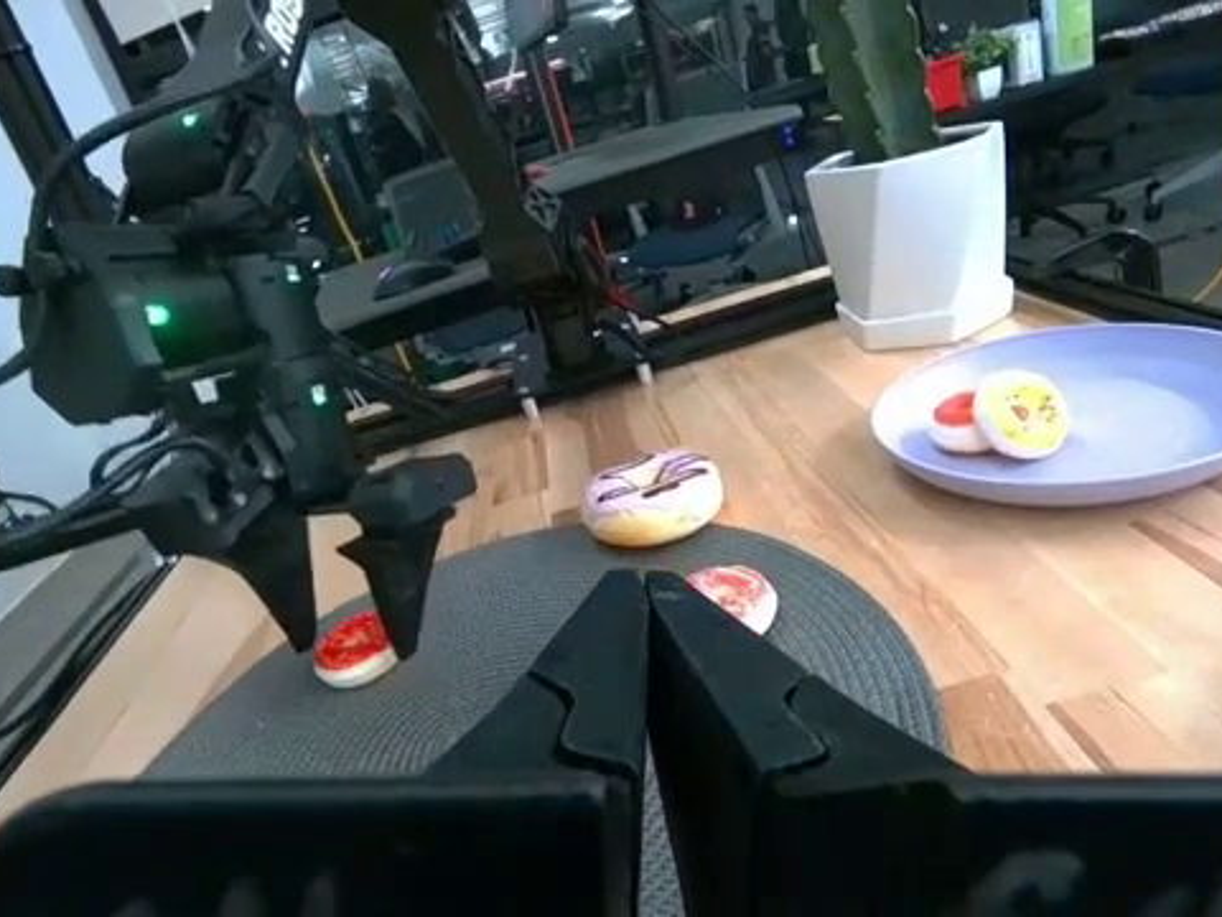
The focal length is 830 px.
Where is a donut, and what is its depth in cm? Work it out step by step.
Pixel: (655, 495)
Edge pixels: (584, 523), (719, 478)
Apparent size = √((719 − 584)² + (523 − 478)²) = 142 px
True size ≈ 8.1 cm
Distance = focal length × true size ÷ apparent size = 830 × 8.1 ÷ 142 = 47.3 cm
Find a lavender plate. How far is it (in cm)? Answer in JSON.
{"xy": [1182, 393], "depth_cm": 44.0}
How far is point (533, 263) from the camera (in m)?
0.68
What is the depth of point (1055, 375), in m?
0.50
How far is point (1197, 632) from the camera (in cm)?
30.2
